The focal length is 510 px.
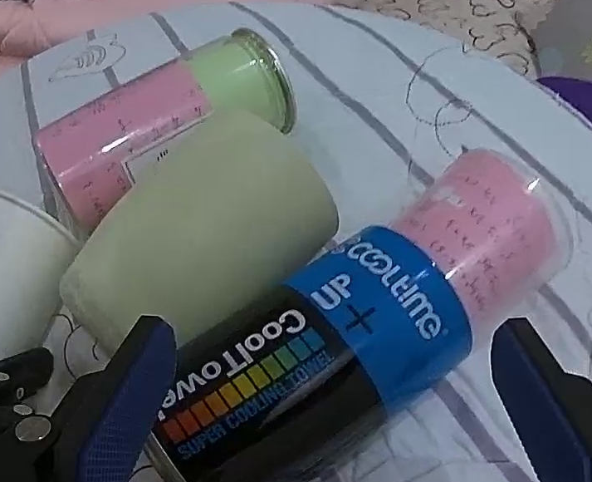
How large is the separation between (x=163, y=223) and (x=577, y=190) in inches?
8.55

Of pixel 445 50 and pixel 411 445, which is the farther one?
pixel 445 50

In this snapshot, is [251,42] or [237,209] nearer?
[237,209]

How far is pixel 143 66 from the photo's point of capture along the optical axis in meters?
0.358

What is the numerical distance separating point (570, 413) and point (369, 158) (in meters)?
0.219

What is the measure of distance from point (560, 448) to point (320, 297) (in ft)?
0.312

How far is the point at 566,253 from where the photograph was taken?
183 mm

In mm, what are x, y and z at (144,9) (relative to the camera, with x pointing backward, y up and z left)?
(-785, 387, 264)

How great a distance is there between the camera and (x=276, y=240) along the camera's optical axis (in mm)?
194

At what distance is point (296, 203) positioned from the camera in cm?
19.4

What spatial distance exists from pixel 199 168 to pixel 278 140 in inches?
1.26

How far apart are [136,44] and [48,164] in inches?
8.03

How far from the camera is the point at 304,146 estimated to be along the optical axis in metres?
0.293

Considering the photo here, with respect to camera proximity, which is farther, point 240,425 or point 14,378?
point 14,378

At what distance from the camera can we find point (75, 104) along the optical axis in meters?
0.338

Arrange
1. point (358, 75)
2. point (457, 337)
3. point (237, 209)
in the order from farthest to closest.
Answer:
point (358, 75)
point (237, 209)
point (457, 337)

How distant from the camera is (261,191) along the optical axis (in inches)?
7.48

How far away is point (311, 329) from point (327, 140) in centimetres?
16.3

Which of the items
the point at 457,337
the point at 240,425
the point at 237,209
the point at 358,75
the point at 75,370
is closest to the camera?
the point at 240,425

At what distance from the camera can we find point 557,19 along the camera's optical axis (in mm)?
962

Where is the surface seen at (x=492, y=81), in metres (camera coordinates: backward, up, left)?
(-0.319, 0.107, -0.134)

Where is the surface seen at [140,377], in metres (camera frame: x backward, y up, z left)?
(-0.101, -0.029, 0.032)

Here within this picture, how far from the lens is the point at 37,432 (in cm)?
7.7
